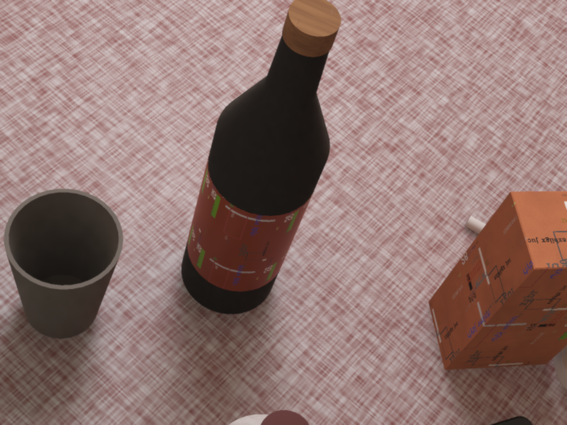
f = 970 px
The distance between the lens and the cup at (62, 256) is 29in.
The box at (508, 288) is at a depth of 26in.
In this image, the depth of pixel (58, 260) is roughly 29in.
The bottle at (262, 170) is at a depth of 24in.
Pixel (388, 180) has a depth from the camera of 34in.
